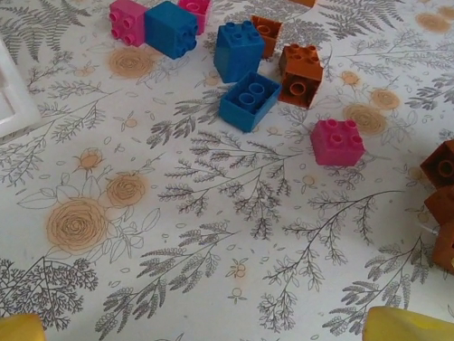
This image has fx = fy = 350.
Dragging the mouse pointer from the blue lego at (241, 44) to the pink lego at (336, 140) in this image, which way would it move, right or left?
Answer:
right
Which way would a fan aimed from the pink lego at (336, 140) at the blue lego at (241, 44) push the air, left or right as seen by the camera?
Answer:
left
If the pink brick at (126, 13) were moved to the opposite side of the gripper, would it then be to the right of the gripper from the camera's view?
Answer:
yes
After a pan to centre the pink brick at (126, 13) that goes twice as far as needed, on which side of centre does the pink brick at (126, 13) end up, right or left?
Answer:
right
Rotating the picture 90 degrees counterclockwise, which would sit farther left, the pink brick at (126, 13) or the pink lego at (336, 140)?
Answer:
the pink brick
